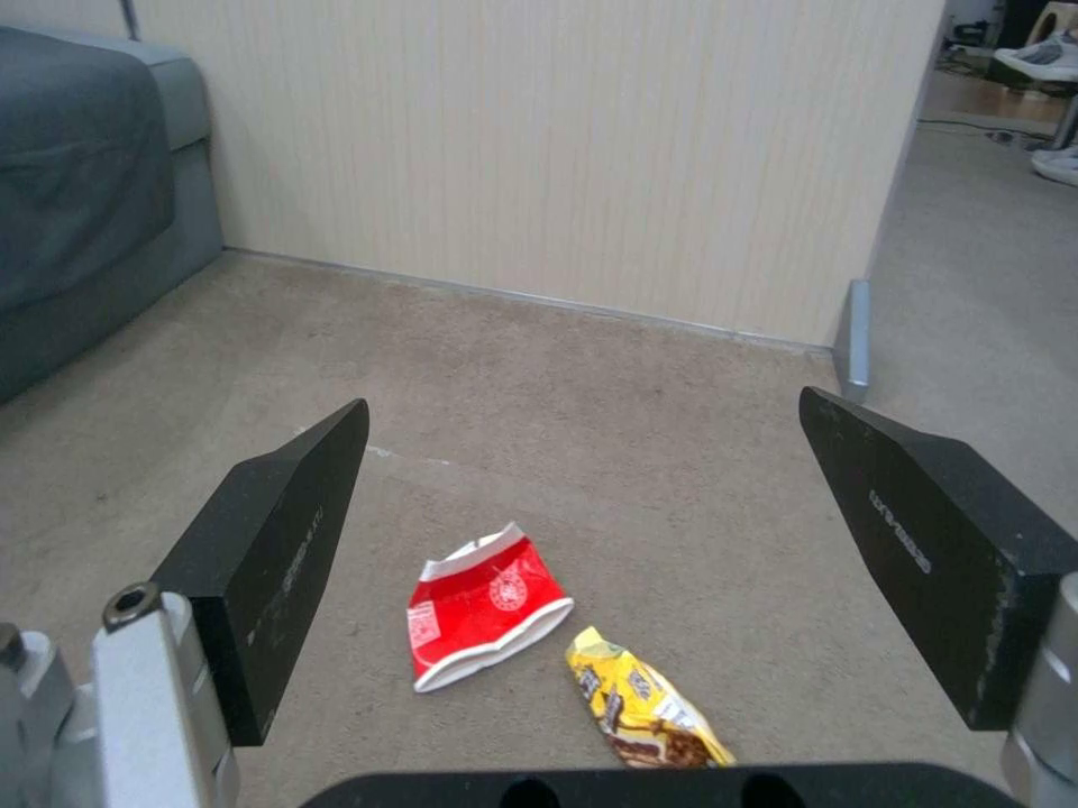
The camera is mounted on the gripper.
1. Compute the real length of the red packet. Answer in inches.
6.1 in.
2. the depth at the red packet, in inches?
22.5 in.
